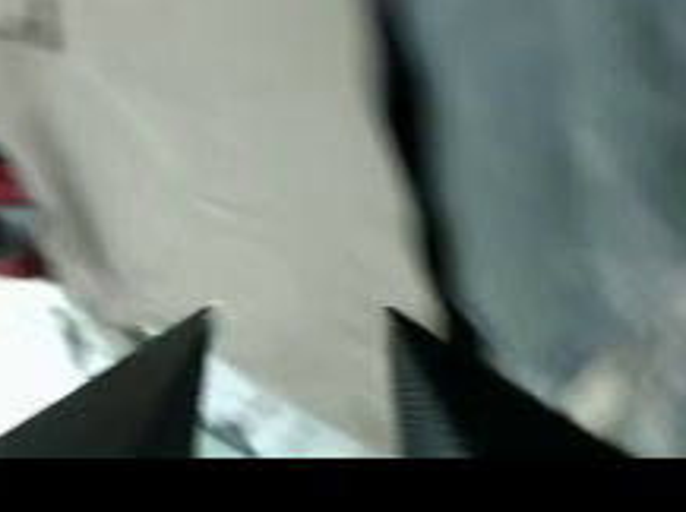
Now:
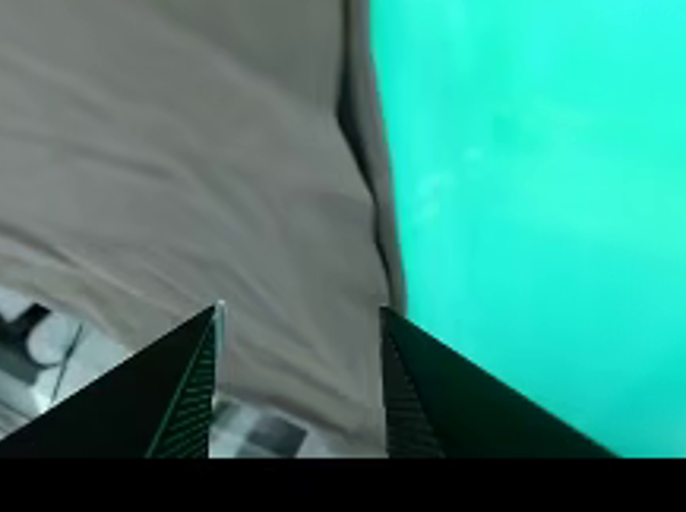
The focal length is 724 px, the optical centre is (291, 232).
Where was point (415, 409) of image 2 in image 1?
on the gripper
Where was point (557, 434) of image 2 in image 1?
on the gripper
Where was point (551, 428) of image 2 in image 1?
on the gripper
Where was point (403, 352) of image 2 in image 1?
on the gripper
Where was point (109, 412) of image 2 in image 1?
on the gripper
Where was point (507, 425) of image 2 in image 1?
on the gripper
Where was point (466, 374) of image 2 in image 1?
on the gripper
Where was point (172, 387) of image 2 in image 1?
on the gripper
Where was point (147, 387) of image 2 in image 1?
on the gripper
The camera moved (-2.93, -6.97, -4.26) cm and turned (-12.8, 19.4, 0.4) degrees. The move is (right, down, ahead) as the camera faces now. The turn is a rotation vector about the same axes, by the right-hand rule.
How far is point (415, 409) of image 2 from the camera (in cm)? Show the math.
Same point in image 1: it moves with the camera, so can't triangulate
Estimated depth ≈ 15.9 cm
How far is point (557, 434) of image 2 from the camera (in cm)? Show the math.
Same point in image 1: it moves with the camera, so can't triangulate
Estimated depth ≈ 12.8 cm
